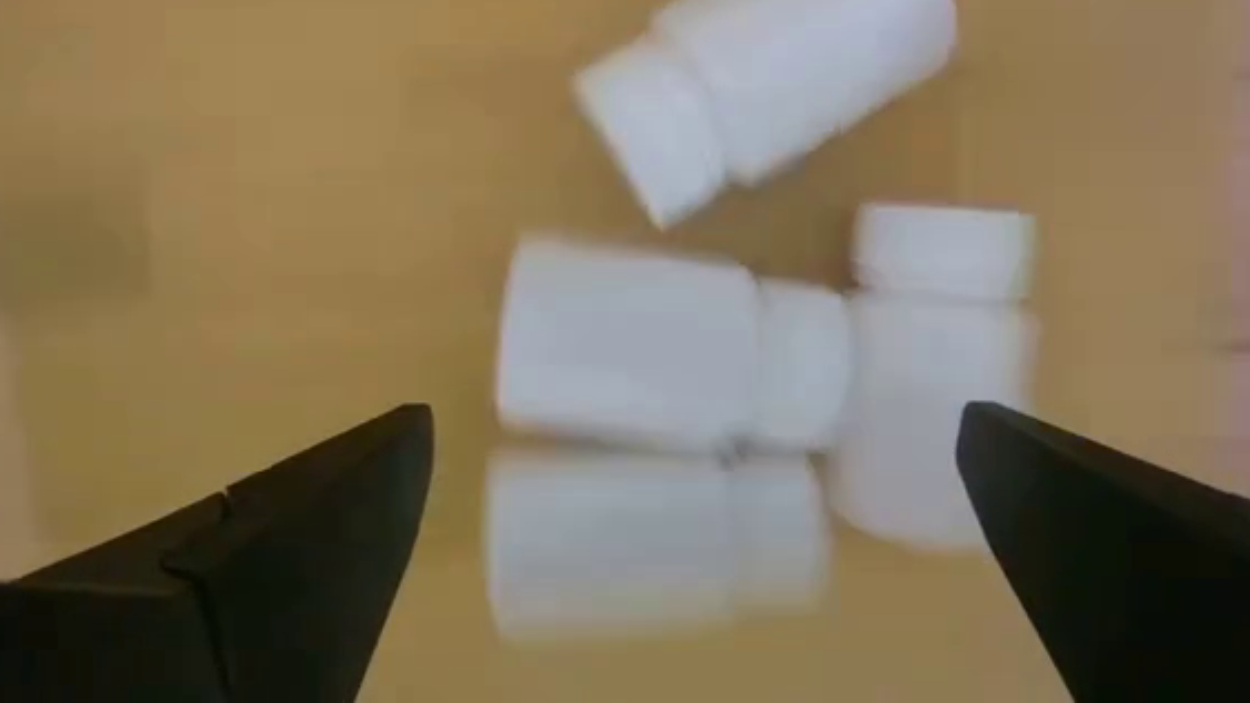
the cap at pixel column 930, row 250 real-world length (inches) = 1.3
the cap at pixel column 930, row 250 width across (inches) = 0.7
